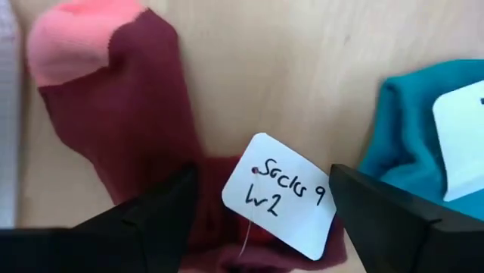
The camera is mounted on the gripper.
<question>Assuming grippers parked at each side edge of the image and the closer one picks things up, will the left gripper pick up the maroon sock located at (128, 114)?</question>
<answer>yes</answer>
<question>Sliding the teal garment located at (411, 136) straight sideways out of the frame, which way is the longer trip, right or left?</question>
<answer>left</answer>
